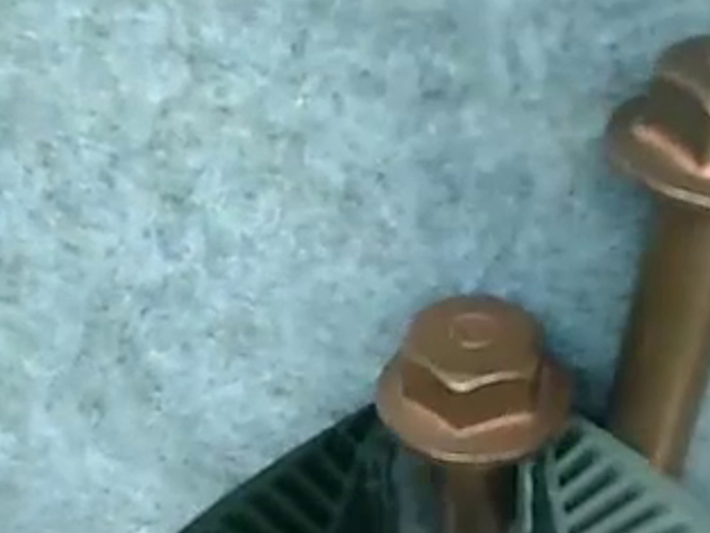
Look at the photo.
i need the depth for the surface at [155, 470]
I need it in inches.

5.2

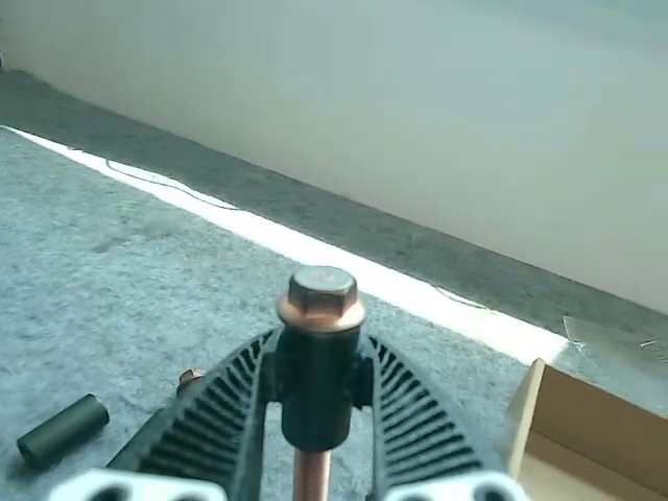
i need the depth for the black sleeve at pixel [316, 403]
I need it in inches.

4.5

